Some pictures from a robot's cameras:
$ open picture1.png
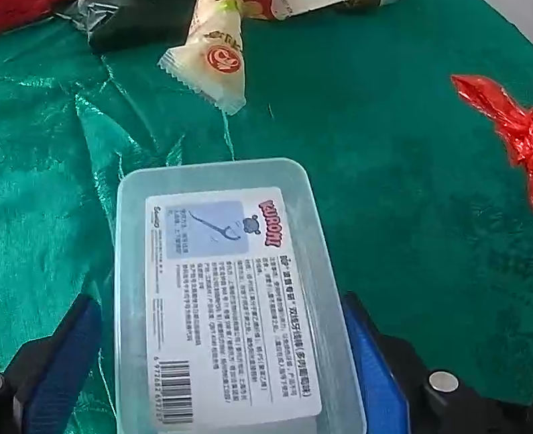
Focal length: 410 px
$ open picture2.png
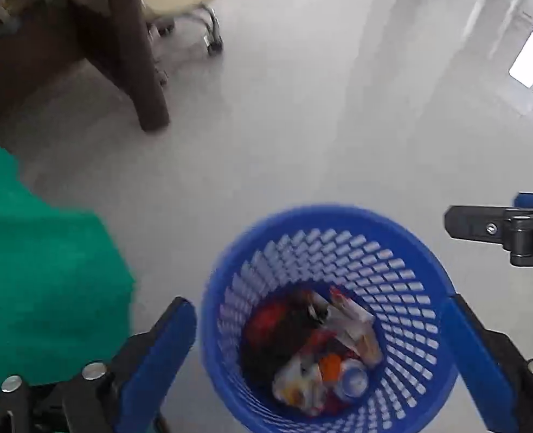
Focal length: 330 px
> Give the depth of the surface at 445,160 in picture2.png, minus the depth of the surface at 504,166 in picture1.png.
513 mm
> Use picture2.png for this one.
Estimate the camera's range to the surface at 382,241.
341 mm
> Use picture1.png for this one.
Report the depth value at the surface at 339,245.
156 mm
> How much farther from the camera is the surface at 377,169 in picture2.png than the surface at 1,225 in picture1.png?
547 mm
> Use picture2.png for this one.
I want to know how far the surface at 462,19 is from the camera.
1271 mm
